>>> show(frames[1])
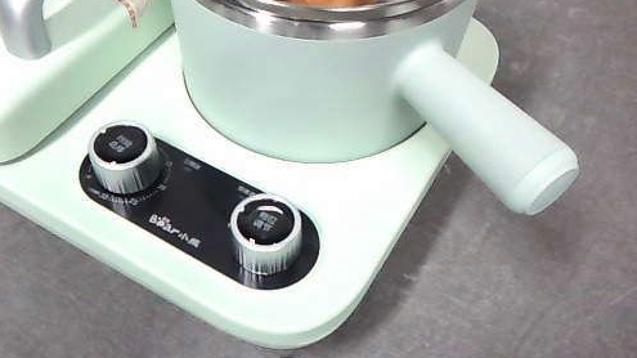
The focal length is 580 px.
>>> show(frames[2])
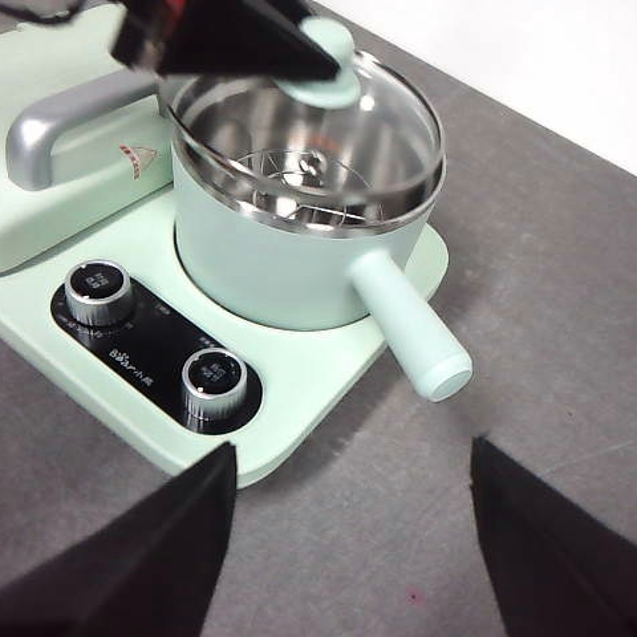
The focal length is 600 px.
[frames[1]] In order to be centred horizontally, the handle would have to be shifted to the left.
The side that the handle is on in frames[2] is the right.
